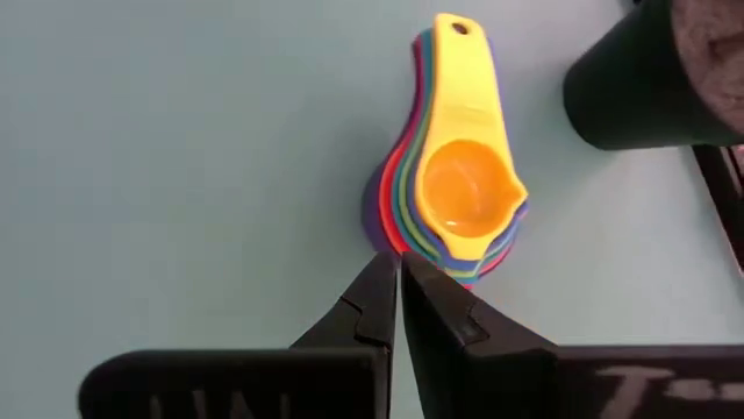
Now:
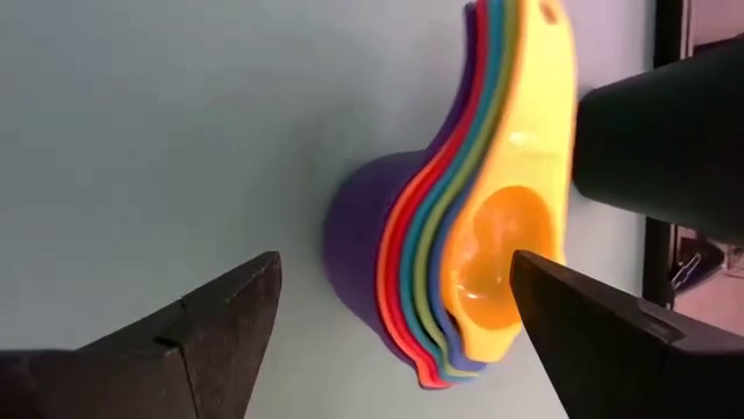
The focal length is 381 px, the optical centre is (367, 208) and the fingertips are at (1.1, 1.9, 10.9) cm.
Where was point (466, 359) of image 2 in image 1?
[455, 259]
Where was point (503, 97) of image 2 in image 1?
[434, 88]
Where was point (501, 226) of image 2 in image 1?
[465, 169]
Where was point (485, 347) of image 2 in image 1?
[467, 249]
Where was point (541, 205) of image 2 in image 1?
[485, 149]
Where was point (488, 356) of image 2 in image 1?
[472, 255]
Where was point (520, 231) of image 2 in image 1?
[482, 168]
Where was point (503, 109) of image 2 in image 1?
[435, 95]
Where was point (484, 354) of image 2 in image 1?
[468, 254]
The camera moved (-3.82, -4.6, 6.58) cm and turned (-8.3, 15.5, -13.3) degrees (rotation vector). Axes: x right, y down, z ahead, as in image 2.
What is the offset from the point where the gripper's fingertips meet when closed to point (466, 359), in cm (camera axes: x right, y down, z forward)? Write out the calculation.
Match in image 1: (455, 259)
Lens distortion: small
Without the rotation = (455, 259) rotated by (8.3, -15.5, 13.3) degrees = (343, 210)
Disparity in y = 210 - 359 = -149 px
Pixels from centre = 210 - 208 = 2 px
Depth = (focal length × move down - pixels from centre × move ahead) / disparity = (381 × (-4.6) - 2 × 6.58) / (-149) = (-1752.6 - 13.16) / (-149) = -1765.76 / (-149) = 11.9 cm
Right of the camera = (x - centre x) × depth / focal length = (466 - 367) × 11.9 / 381 = 3.1 cm
Down from the camera = (y - centre y) × depth / focal length = (359 - 208) × 11.9 / 381 = 4.7 cm
Offset = (right, down, depth) - fingertips = (3.1, 4.7, 11.9) - (1.1, 1.9, 10.9) = (2.0, 2.8, 1.0) cm
Between the fingers? no
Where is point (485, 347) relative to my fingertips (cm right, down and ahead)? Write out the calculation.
Match in image 1: (467, 249)
Lens distortion: small
Without the rotation = (467, 249) rotated by (8.3, -15.5, 13.3) degrees = (357, 203)
Disparity in y = 203 - 347 = -144 px
Pixels from centre = 203 - 208 = -5 px
Depth = (focal length × move down - pixels from centre × move ahead) / disparity = (381 × (-4.6) - (-5) × 6.58) / (-144) = (-1752.6 - (-32.9)) / (-144) = -1719.7 / (-144) = 11.9 cm
Right of the camera = (x - centre x) × depth / focal length = (485 - 367) × 11.9 / 381 = 3.7 cm
Down from the camera = (y - centre y) × depth / focal length = (347 - 208) × 11.9 / 381 = 4.3 cm
Offset = (right, down, depth) - fingertips = (3.7, 4.3, 11.9) - (1.1, 1.9, 10.9) = (2.6, 2.4, 1.0) cm
Between the fingers? no
